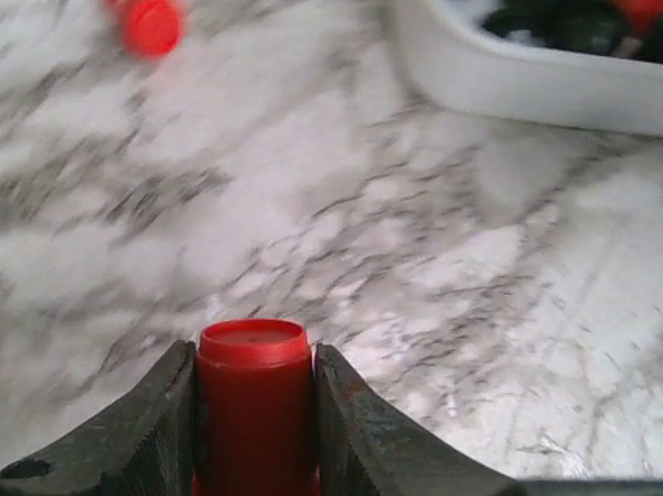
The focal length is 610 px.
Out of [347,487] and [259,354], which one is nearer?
[347,487]

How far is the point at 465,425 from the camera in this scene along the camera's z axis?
29.1 cm

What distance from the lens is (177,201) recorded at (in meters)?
0.31

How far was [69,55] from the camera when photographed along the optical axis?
1.088ft

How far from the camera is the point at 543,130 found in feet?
1.31

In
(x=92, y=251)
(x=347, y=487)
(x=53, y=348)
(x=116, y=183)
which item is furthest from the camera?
(x=116, y=183)

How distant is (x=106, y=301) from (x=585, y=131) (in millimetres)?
312

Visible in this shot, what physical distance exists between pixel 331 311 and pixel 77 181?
142 mm

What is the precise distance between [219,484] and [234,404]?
0.02 metres

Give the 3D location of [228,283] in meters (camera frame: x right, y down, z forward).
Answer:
(-0.050, 0.017, 0.292)

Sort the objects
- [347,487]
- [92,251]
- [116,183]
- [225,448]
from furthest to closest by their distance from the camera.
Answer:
[116,183] → [92,251] → [225,448] → [347,487]

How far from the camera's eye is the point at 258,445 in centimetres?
11.9

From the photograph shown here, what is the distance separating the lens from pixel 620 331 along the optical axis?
13.40 inches

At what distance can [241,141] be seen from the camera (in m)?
0.33

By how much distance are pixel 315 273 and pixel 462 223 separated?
0.09 m

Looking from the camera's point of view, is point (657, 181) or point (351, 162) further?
point (657, 181)

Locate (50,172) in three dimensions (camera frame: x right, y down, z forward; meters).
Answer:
(-0.141, -0.038, 0.295)

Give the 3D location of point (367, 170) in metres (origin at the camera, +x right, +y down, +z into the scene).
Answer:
(0.019, -0.043, 0.348)

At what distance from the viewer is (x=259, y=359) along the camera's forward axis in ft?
0.40

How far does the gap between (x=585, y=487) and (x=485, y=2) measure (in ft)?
1.48

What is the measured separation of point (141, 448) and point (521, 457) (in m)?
0.25

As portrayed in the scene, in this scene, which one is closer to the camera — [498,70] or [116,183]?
[116,183]

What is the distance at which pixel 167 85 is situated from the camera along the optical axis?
0.34 metres
